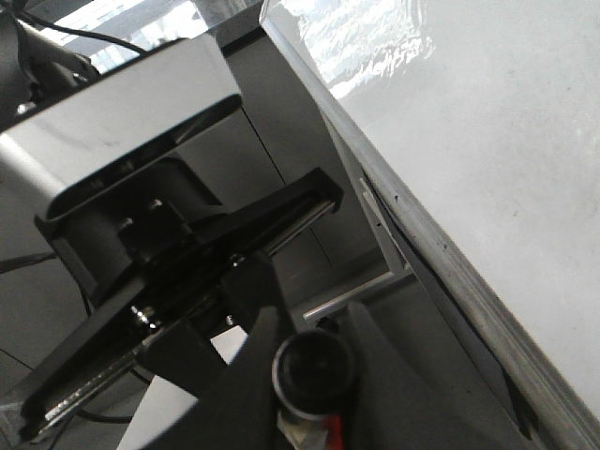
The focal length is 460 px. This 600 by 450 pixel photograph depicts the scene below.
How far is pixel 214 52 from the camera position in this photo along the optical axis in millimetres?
149

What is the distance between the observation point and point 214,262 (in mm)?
189

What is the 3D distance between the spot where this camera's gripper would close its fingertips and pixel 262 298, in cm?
6.5

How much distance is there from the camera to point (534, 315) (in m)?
0.21

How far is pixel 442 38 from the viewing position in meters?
0.31

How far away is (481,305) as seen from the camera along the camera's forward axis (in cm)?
24.0

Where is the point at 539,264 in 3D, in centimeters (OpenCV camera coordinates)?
(11.0, 2.3, 21.7)

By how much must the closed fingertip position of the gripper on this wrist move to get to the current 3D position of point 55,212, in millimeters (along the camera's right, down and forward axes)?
(-76, -33, 23)

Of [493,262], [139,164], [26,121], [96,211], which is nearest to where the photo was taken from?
[26,121]

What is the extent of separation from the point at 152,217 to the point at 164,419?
0.321 feet

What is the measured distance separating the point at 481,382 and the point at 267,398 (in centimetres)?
3.5

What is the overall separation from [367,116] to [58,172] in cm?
29.9

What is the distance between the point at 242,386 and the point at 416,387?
2.8 cm

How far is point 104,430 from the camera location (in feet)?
0.21

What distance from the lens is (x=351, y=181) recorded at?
3.348 feet

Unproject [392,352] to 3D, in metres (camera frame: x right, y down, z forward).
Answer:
(0.016, 0.025, 0.084)

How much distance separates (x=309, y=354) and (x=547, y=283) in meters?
0.17

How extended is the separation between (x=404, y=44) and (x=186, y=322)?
0.31 meters

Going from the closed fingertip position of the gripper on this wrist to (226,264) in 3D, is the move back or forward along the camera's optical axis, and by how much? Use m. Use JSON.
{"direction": "forward", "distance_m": 0.076}

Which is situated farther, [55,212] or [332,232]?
[332,232]

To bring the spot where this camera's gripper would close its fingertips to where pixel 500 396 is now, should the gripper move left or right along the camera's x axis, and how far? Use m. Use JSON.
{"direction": "right", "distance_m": 0.030}

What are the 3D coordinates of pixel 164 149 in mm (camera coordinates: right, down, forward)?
(-47, -22, 157)

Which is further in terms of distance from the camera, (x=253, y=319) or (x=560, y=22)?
(x=560, y=22)

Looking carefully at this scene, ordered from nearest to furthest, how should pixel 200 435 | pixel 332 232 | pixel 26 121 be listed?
pixel 200 435, pixel 26 121, pixel 332 232

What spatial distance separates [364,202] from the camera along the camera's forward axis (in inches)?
40.84

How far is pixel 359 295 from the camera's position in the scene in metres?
1.27
